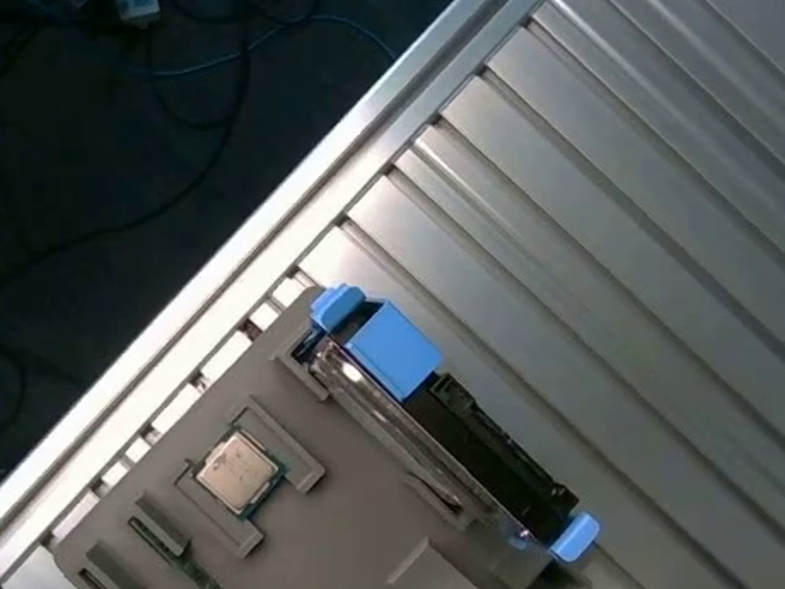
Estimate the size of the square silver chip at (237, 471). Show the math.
Real size: about 3.6 cm
Edges: (212, 449), (263, 494)
Apparent size = sqrt((263 - 212)^2 + (494 - 449)^2) = 68 px
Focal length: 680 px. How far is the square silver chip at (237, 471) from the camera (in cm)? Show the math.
Depth = focal length * real size / apparent size = 680 * 3.6 / 68 = 36.0 cm
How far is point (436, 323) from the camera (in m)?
0.378
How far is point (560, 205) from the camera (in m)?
0.382
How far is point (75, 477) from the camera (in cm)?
36.9
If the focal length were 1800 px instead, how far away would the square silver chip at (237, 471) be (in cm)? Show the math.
Depth = focal length * real size / apparent size = 1800 * 3.6 / 68 = 95.3 cm
